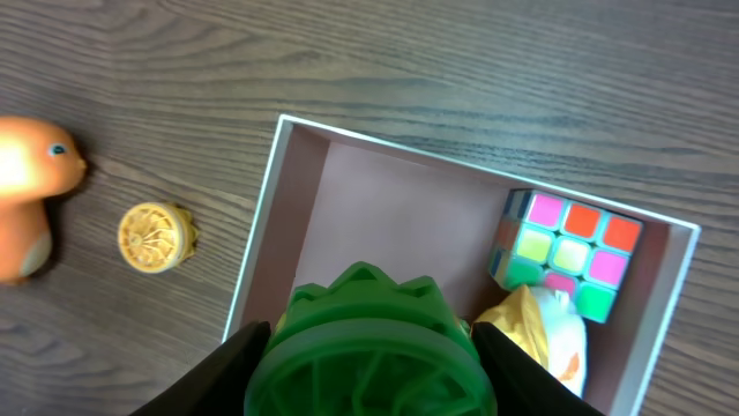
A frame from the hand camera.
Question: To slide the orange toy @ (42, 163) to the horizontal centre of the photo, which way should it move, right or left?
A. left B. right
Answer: B

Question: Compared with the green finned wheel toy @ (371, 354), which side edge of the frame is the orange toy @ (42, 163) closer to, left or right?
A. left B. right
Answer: A

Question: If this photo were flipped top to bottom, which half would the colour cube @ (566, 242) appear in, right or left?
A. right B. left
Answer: A

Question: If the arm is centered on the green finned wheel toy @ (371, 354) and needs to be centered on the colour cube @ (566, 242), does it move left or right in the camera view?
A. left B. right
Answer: B

